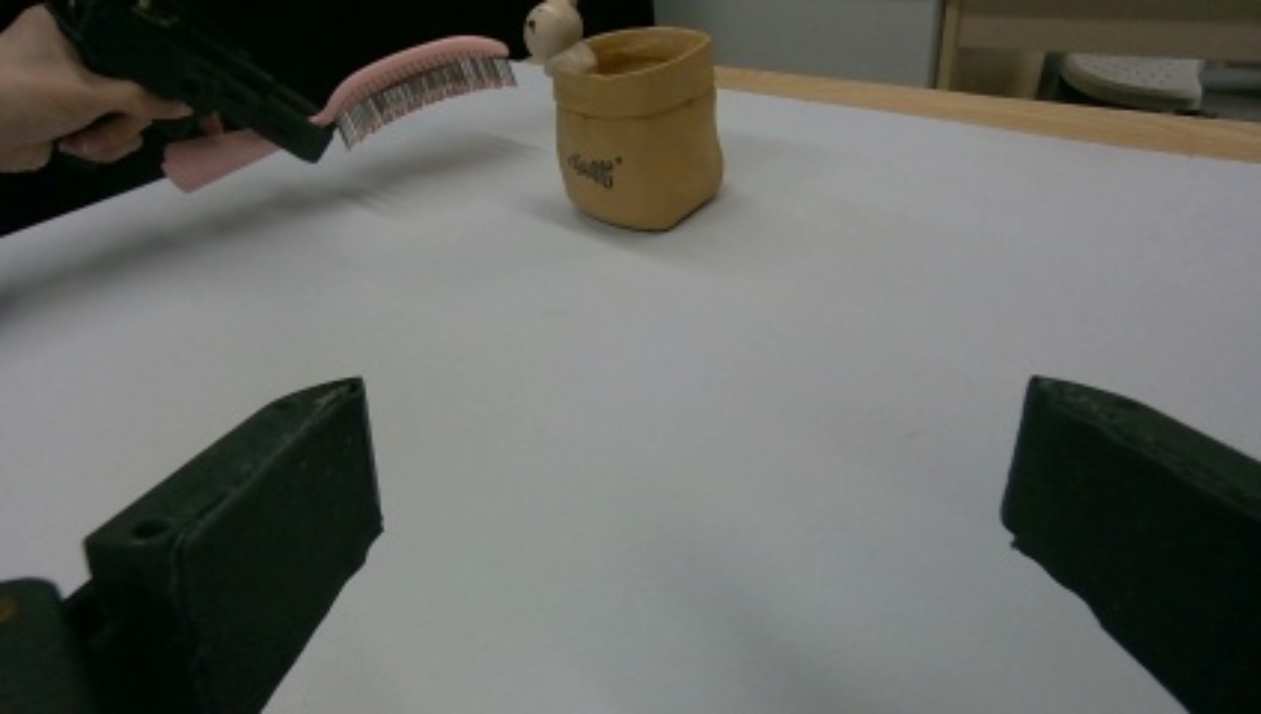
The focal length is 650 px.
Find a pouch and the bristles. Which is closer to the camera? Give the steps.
Pouch: pixel (643, 135), depth ≈ 28.5 cm
Bristles: pixel (423, 87), depth ≈ 39.0 cm
Depths: 28.5 < 39.0
Closer to the camera: pouch
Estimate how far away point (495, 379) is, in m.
0.250
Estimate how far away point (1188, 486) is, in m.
0.067
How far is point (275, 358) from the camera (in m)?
0.289
